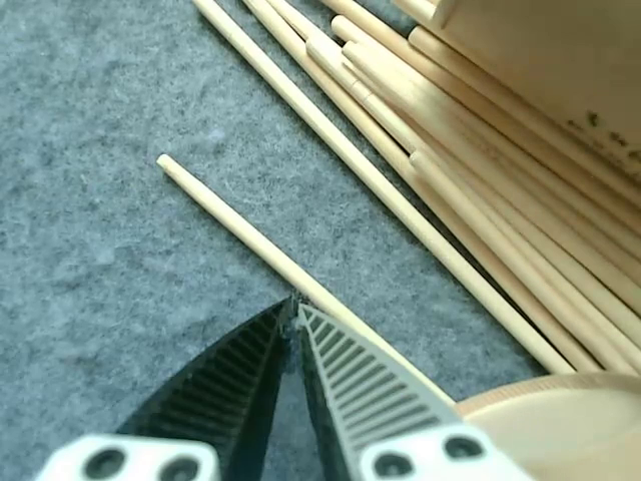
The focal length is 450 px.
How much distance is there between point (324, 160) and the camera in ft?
0.458

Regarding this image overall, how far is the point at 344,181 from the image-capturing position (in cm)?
13.9

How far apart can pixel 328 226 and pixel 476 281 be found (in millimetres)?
46

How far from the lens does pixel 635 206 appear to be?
0.125 metres

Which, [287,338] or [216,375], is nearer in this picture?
[216,375]

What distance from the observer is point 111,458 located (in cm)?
7.1

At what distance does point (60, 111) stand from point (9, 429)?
0.100 meters

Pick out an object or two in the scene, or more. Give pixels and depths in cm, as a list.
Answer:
- single chopstick (231,225): 13.6 cm

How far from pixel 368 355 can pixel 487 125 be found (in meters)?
0.077

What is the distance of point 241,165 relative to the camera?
0.463 feet

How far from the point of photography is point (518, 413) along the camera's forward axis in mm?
107

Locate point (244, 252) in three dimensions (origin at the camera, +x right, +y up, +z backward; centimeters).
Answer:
(-2.3, -0.4, -13.8)

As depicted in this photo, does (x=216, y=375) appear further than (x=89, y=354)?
No

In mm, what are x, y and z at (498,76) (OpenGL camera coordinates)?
(50, 46, -129)

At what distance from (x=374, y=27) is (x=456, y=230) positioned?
0.067m

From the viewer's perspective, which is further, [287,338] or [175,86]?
[175,86]

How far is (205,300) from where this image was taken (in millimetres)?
138

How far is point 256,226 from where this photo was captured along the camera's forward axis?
0.139 m
